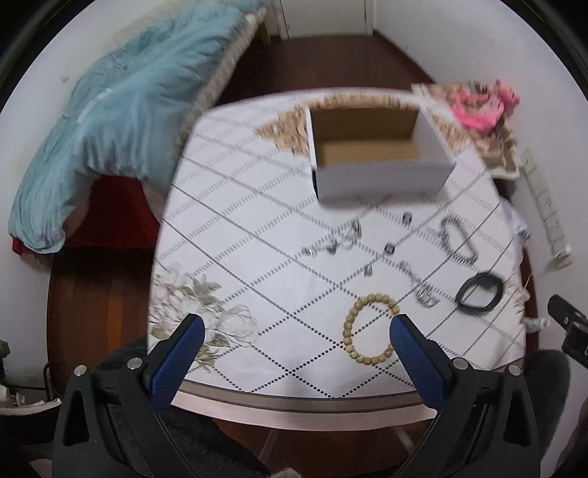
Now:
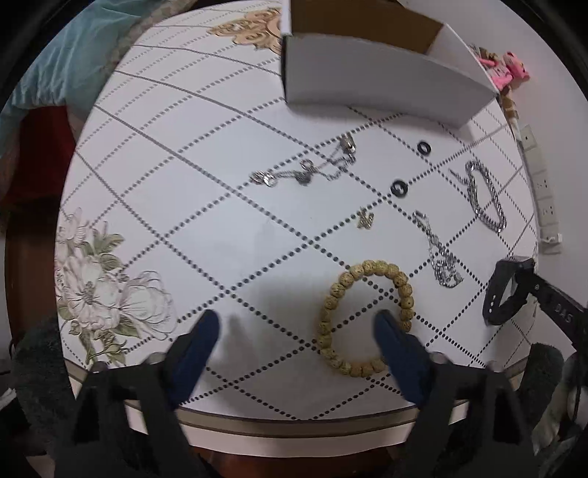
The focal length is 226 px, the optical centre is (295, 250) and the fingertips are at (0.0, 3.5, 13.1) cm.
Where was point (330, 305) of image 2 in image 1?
[350, 320]
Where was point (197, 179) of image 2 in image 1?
[269, 251]
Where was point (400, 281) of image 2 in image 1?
[391, 304]
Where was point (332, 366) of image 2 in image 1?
[352, 357]
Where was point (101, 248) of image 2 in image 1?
[202, 291]
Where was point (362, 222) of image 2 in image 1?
[366, 272]
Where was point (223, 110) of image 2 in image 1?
[279, 207]
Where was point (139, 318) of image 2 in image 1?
[230, 334]
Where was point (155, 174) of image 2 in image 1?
[240, 247]
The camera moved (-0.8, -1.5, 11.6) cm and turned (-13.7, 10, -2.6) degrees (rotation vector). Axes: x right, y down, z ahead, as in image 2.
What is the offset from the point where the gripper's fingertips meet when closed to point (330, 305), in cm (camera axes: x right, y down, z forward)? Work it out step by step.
In image 1: (350, 320)
Lens distortion: too large to triangulate
Estimated depth ≈ 14.0 cm
Right of the camera = (x - centre x) × depth / focal length = (330 - 295) × 14.0 / 226 = 2.2 cm
Down from the camera = (y - centre y) × depth / focal length = (305 - 250) × 14.0 / 226 = 3.4 cm
Offset = (right, down, depth) - fingertips = (2.2, 3.4, 14.0) - (0.0, 3.5, 13.1) = (2.2, -0.1, 0.9) cm
If I closed now, would that point be between the fingertips? maybe
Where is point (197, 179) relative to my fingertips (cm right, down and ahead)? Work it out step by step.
In image 1: (269, 251)
Lens distortion: too large to triangulate
Estimated depth ≈ 14.7 cm
Right of the camera ≈ -7.1 cm
Down from the camera ≈ -5.1 cm
Offset = (right, down, depth) - fingertips = (-7.1, -5.1, 14.7) - (0.0, 3.5, 13.1) = (-7.1, -8.6, 1.6) cm
If I closed now, would that point be between the fingertips? no
